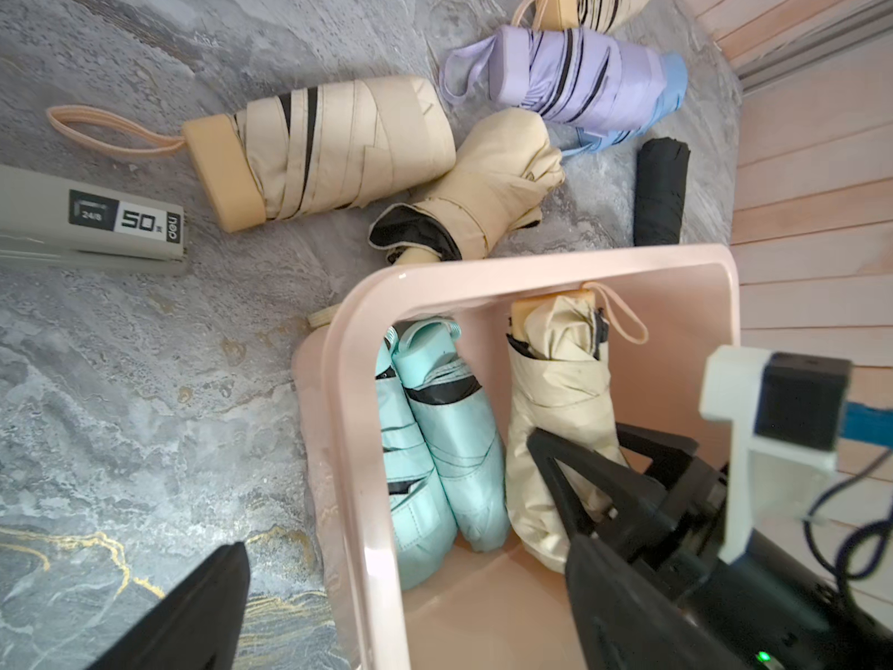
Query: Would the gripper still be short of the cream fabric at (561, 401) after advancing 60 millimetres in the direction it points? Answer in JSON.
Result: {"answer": true}
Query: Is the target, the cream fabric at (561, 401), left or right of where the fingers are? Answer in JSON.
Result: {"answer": "right"}
